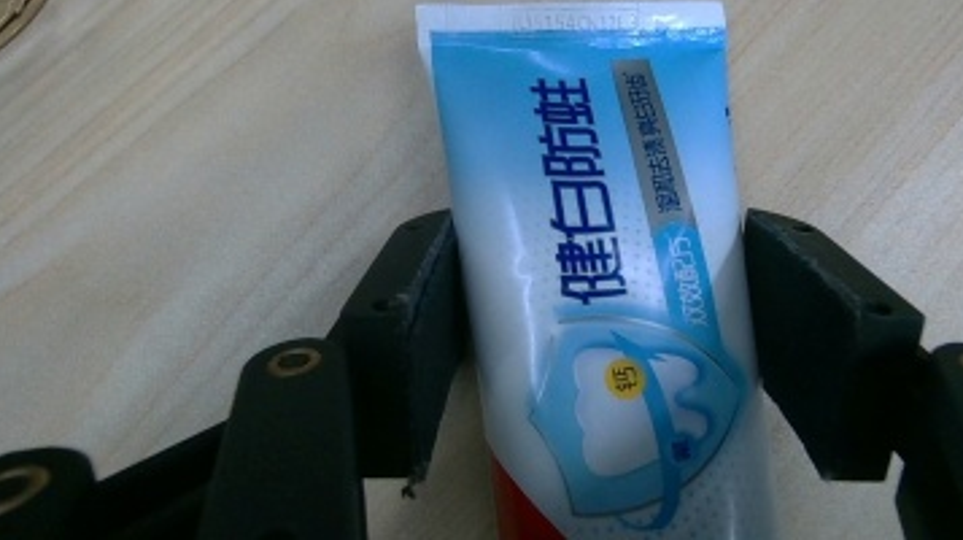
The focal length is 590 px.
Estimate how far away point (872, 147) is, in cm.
11.6
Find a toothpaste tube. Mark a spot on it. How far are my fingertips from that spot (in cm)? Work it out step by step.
Where the fingertips would meet: at (600, 255), depth ≈ 11.4 cm
Toothpaste tube: at (584, 93), depth ≈ 8.8 cm
Forward = object depth - fingertip depth = 8.8 - 11.4 = -2.6 cm
Right of the fingertips ≈ -0.5 cm
Down from the fingertips ≈ -2.6 cm
Straight-line distance = sqrt(forward^2 + right^2 + down^2) = sqrt((-2.6)^2 + (-0.5)^2 + (-2.6)^2) = 3.7 cm
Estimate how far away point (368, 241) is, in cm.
11.3
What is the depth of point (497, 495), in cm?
8.0
